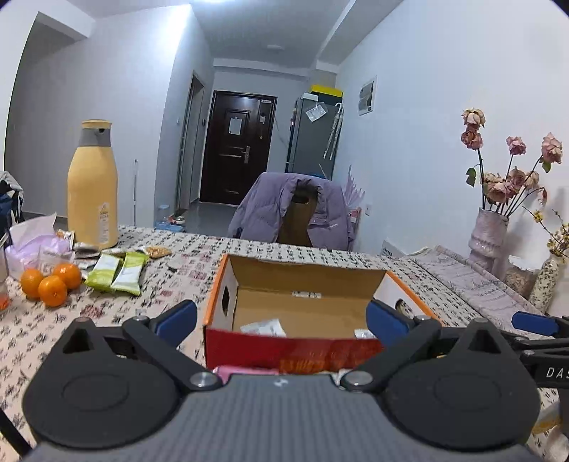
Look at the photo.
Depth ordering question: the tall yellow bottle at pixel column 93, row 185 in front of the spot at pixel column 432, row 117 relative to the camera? Yes.
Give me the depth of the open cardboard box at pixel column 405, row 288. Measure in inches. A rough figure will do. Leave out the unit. 17
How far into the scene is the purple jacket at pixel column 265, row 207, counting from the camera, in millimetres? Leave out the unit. 1290
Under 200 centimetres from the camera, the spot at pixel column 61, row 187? No.
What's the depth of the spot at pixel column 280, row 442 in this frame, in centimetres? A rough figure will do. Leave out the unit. 4
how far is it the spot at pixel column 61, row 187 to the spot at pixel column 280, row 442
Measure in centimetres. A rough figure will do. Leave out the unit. 359
